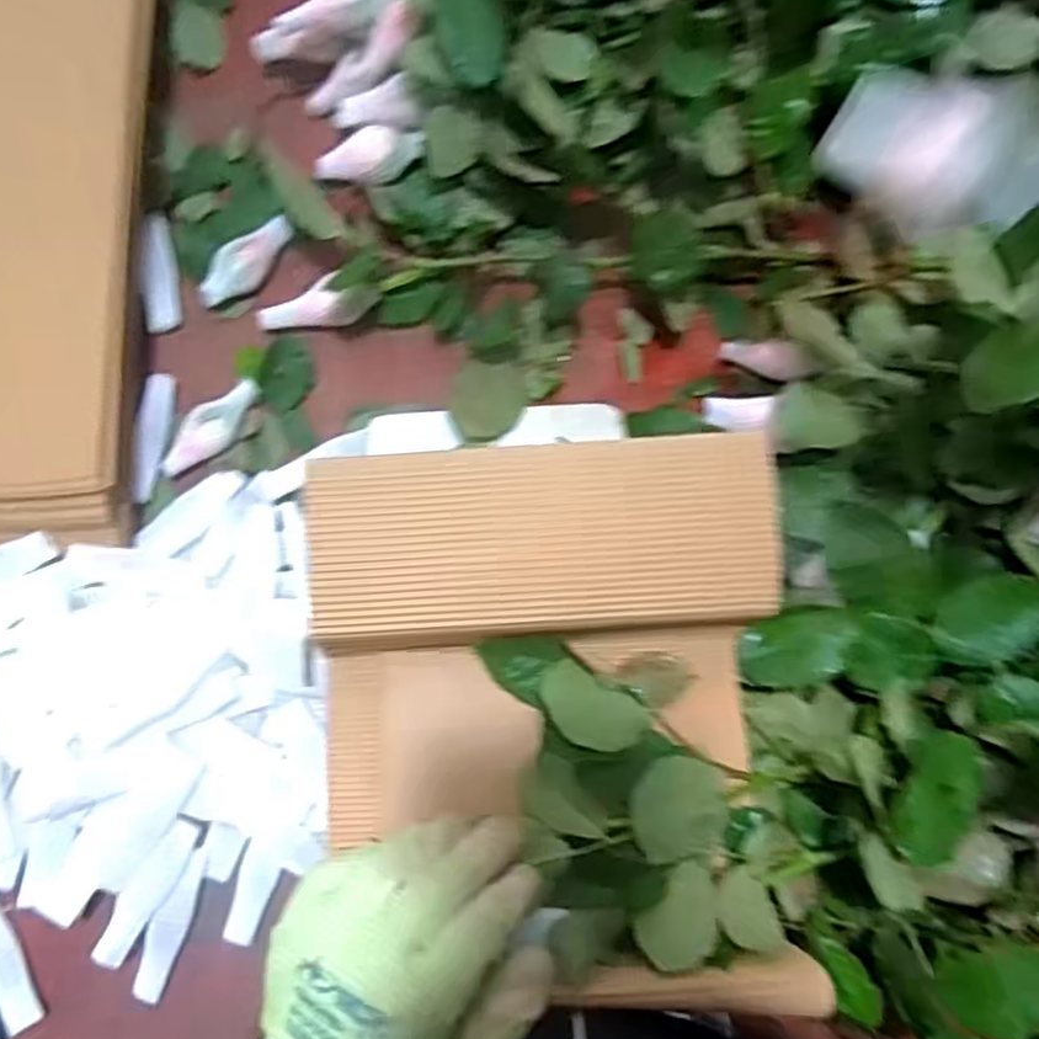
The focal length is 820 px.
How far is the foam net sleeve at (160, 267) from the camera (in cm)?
58.6
